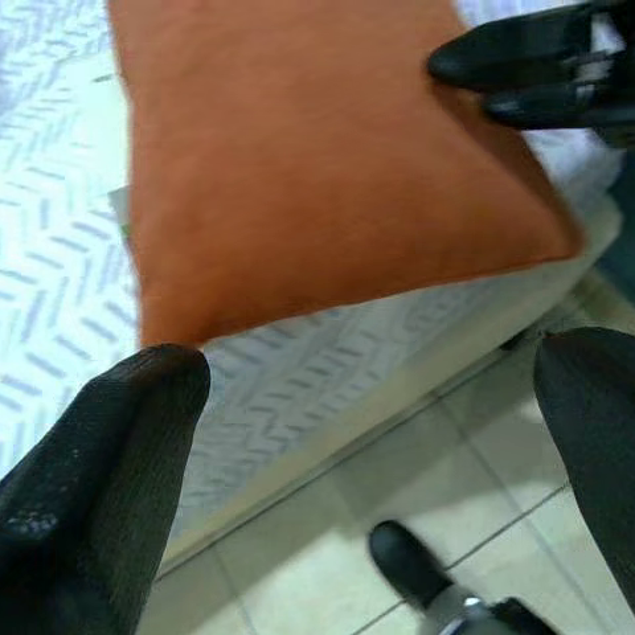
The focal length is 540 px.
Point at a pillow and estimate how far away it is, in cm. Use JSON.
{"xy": [308, 177], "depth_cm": 25.2}
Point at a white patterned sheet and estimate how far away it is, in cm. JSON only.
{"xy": [23, 304], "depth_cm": 35.2}
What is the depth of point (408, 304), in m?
0.393
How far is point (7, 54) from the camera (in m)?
0.452
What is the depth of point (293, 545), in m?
0.710
